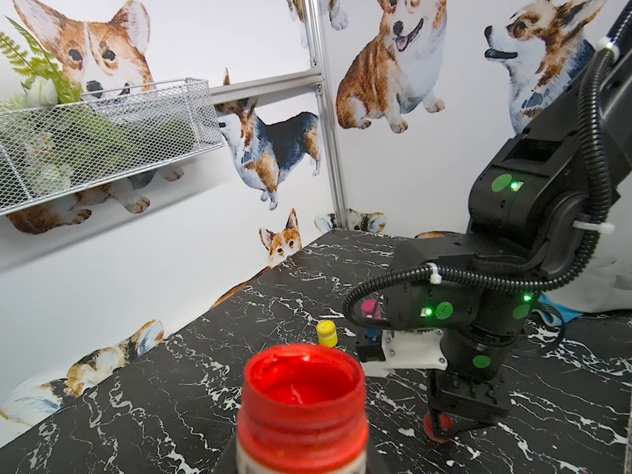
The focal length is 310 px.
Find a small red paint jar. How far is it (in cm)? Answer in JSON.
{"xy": [300, 416], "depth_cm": 6.5}
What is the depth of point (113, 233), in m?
0.615
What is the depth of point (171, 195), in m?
0.681
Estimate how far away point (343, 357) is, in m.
0.084
